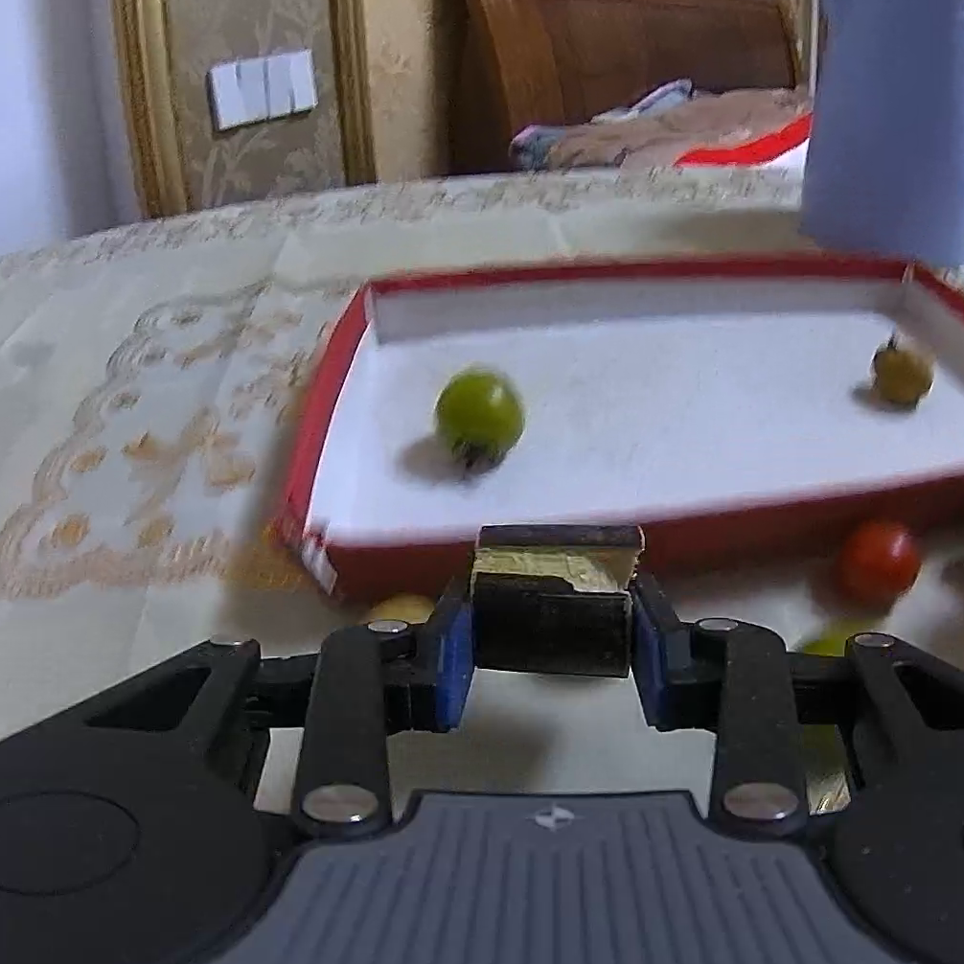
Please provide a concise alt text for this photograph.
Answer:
A robotic gripper holds a small dark block in front of a shallow, red-rimmed tray containing small fruits on a patterned tablecloth.
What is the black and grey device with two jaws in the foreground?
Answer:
It is a mechanical gripper.
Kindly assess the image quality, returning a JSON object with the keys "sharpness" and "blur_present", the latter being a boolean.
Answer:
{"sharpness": "soft", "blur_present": true}
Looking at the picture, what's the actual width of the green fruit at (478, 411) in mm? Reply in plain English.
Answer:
Something like 36 mm.
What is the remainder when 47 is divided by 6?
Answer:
The remainder is 5.
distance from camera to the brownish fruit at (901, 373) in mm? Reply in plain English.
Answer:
301 mm or so.
